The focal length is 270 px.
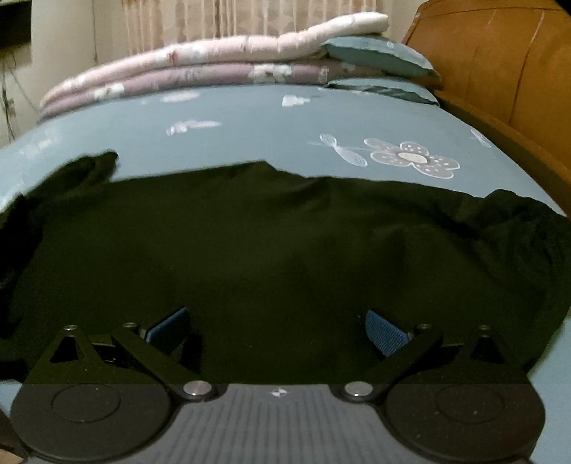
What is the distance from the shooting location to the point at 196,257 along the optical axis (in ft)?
0.629

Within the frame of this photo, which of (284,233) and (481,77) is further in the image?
(481,77)

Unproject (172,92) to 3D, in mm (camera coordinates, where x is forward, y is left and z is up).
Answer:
(835, 401, 506)

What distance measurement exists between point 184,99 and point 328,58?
55.5 centimetres

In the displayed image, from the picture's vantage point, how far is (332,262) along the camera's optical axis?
0.604 feet

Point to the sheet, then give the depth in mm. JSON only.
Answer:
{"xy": [251, 133], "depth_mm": 427}

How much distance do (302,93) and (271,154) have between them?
0.471 m

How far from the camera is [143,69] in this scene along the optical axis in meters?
0.912

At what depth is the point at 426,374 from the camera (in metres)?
0.054

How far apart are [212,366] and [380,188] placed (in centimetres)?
20.0

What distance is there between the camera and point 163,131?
461 mm

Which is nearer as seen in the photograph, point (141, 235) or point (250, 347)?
point (250, 347)

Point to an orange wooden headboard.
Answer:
[507, 78]

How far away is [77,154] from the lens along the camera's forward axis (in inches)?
16.25

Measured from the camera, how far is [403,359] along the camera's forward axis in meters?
0.066

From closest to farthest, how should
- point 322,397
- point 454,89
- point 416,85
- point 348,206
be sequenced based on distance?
point 322,397, point 348,206, point 454,89, point 416,85

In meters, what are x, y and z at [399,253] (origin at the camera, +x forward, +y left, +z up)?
(0.185, -0.082, -0.014)

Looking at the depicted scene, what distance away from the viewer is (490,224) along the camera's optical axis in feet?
0.607

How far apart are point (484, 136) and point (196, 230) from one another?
0.714 meters
